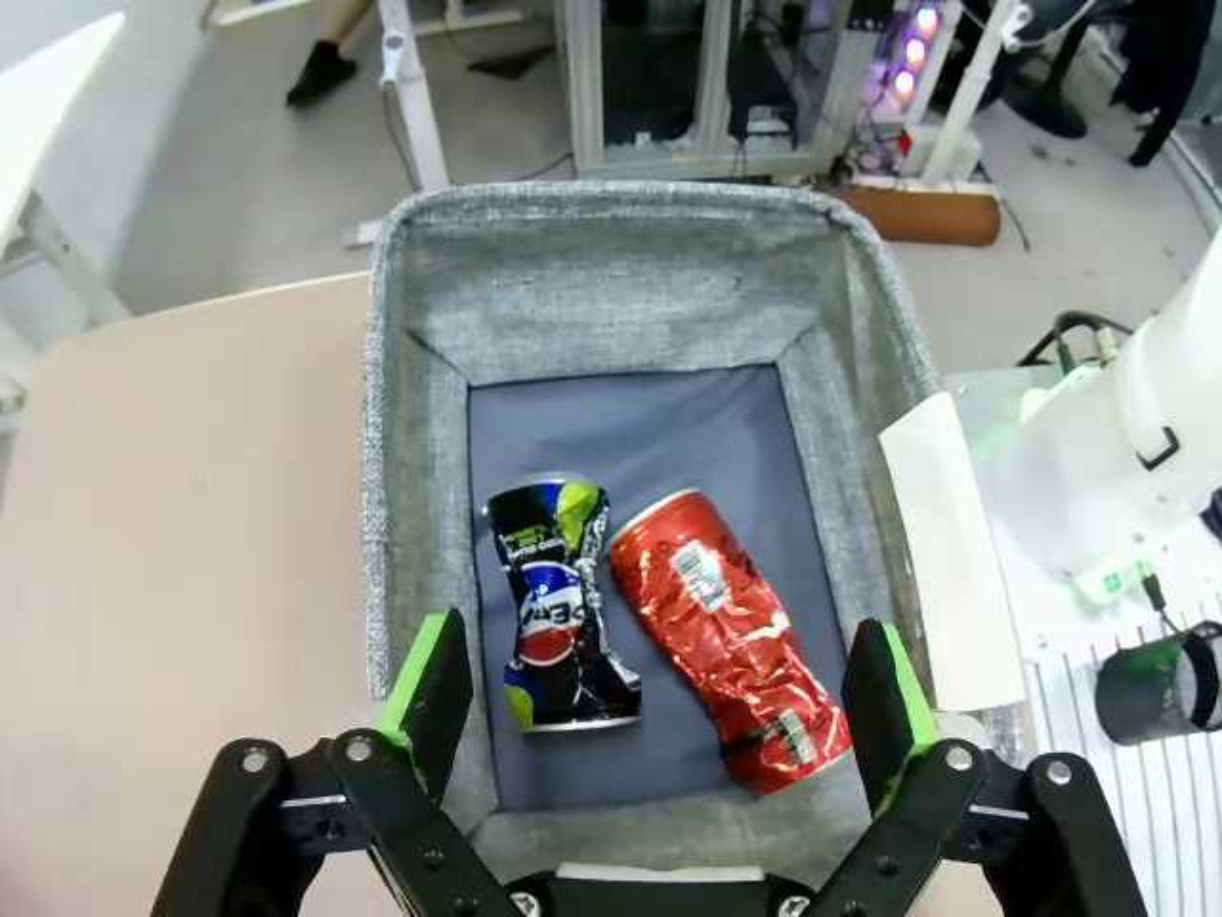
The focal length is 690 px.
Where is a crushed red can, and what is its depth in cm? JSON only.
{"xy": [701, 600], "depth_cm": 26.6}
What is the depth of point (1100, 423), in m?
0.365
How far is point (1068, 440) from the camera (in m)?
0.399
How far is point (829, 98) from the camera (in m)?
1.189
